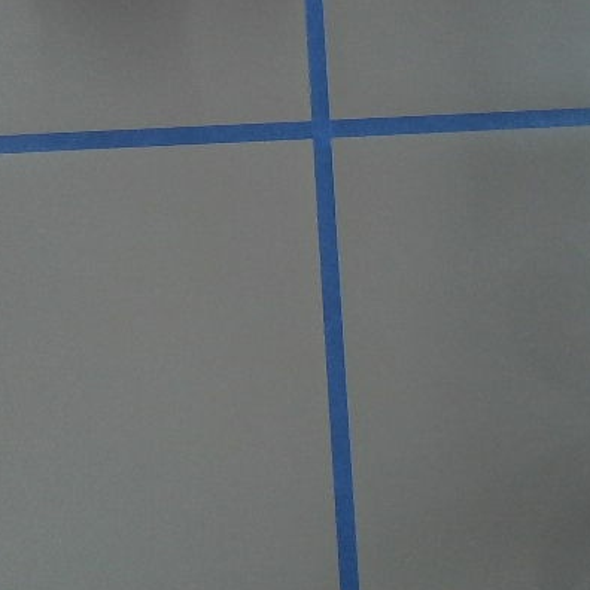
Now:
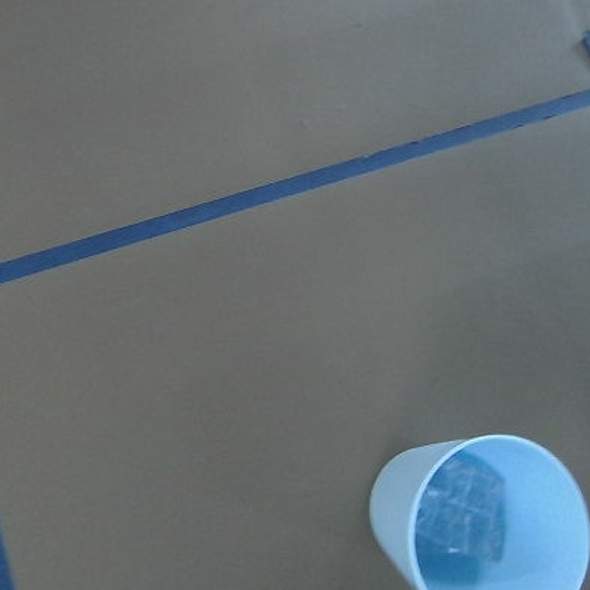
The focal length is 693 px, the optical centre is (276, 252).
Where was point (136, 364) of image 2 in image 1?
[481, 237]
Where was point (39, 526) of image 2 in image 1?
[371, 350]
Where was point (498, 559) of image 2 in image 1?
out of view
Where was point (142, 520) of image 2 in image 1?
[456, 372]
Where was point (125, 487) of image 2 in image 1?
[449, 341]
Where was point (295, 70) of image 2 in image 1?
out of view
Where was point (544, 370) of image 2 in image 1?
out of view
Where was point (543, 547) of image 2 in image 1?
out of view
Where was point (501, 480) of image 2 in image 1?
out of view
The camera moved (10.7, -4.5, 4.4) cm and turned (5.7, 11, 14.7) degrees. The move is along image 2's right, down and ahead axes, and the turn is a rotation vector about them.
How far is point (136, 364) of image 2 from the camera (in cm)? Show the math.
In image 1: (481, 237)
Lens distortion: small
Without the rotation = (481, 237) rotated by (-5.7, -11, -14.7) degrees = (342, 272)
Disparity in x = 342 − 136 = 206 px
Pixels from centre = 342 − 276 = 66 px
Depth = (focal length × move right − pixels from centre × move ahead) / disparity = (693 × 10.7 − 66 × 4.4) / 206 = (7415.1 − 290.4) / 206 = 7124.7 / 206 = 34.6 cm
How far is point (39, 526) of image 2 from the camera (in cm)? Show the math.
In image 1: (371, 350)
Lens distortion: small
Without the rotation = (371, 350) rotated by (-5.7, -11, -14.7) degrees = (270, 409)
Disparity in x = 270 − 39 = 231 px
Pixels from centre = 270 − 276 = -6 px
Depth = (focal length × move right − pixels from centre × move ahead) / disparity = (693 × 10.7 − (-6) × 4.4) / 231 = (7415.1 − (-26.4)) / 231 = 7441.5 / 231 = 32.2 cm
